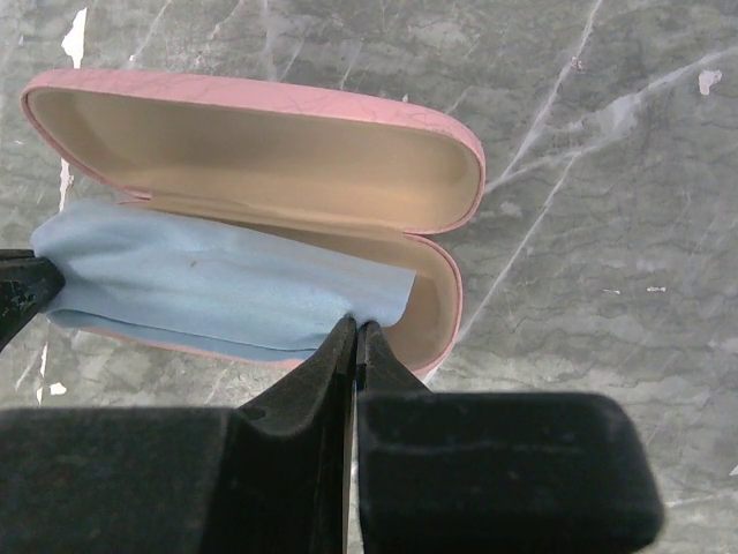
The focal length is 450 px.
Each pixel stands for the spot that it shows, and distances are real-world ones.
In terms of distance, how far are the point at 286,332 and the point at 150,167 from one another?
0.298 ft

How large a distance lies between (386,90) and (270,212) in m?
0.069

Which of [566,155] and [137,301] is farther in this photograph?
[566,155]

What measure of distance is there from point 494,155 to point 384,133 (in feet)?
0.205

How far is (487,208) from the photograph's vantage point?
7.35 inches

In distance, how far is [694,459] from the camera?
189 mm

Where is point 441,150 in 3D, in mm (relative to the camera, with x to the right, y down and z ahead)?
(20, -39, 144)

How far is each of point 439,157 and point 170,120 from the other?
9.3 cm

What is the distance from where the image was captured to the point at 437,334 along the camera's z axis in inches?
6.44

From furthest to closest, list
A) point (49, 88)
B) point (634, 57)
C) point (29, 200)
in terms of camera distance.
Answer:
point (29, 200) → point (634, 57) → point (49, 88)

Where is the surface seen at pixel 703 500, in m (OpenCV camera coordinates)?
(0.139, 0.096, 0.191)

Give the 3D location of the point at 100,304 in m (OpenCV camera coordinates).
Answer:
(-0.098, 0.011, 0.160)

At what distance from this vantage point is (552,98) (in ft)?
0.586

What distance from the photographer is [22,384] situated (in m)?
0.224

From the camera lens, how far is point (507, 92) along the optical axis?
0.591ft

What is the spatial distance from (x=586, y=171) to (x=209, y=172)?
0.150 metres

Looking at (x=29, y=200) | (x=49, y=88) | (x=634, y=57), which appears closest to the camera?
(x=49, y=88)

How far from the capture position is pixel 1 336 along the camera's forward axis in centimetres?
14.5

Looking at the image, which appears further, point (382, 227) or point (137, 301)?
point (382, 227)

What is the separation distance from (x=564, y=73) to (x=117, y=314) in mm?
191

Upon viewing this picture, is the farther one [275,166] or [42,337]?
[42,337]

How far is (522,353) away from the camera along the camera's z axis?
0.192 meters

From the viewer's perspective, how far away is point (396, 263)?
17.7 cm
